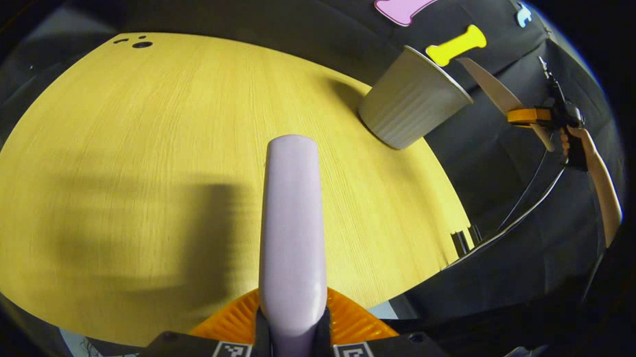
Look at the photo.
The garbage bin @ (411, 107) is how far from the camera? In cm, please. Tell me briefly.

The garbage bin @ (411, 107) is at a depth of 40.9 cm.

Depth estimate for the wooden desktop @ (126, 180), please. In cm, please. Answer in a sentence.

The camera is separated from the wooden desktop @ (126, 180) by 16.5 cm.

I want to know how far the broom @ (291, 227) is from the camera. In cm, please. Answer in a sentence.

Along the camera's viewing axis, the broom @ (291, 227) is 11.1 cm out.

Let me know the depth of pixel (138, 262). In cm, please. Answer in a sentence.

Relative to the camera, pixel (138, 262) sits at a depth of 13.3 cm.

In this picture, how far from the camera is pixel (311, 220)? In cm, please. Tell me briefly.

The scene depth at pixel (311, 220) is 11.6 cm.

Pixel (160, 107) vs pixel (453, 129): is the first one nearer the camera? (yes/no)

Yes.

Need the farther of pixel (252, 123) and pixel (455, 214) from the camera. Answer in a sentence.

In terms of distance to the camera, between pixel (252, 123) and pixel (455, 214) the larger belongs to pixel (455, 214).

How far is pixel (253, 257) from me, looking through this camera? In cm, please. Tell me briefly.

Pixel (253, 257) lies at roughly 20.0 cm from the camera.

